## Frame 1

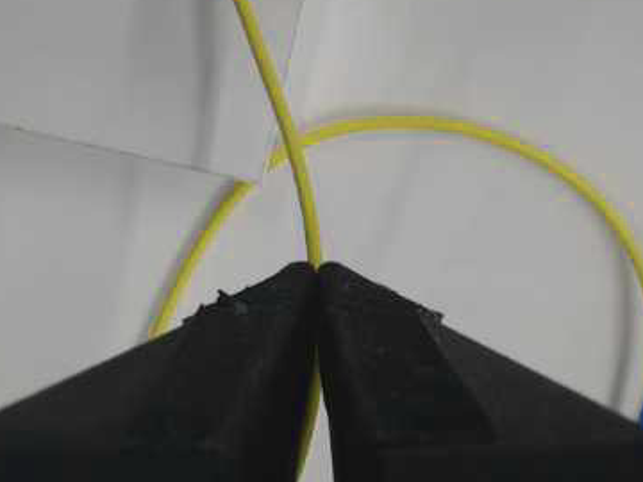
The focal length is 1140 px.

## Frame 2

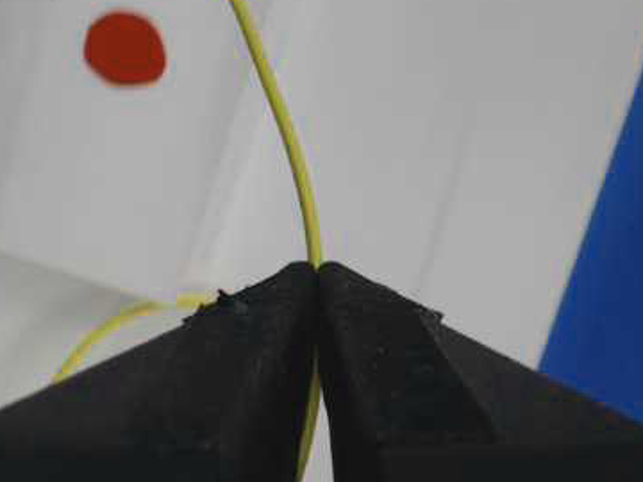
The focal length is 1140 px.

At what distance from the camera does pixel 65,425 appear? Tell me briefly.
Somewhere near 3.2 inches.
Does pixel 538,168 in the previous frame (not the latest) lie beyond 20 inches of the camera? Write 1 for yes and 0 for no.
0
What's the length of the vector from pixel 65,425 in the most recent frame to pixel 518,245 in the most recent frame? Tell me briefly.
Estimated: 7.7 inches.
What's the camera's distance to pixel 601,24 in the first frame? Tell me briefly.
Maybe 8.0 inches.
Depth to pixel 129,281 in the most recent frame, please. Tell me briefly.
Close to 9.5 inches.
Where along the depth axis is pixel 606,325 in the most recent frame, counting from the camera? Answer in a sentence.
That's 11.1 inches.
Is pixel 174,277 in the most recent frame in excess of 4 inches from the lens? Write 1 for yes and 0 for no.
1
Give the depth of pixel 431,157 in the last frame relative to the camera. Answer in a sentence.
That's 10.3 inches.
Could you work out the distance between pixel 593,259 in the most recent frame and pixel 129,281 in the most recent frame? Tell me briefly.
Close to 4.5 inches.
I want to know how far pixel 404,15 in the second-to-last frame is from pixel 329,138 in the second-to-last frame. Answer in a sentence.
That's roughly 1.0 inches.
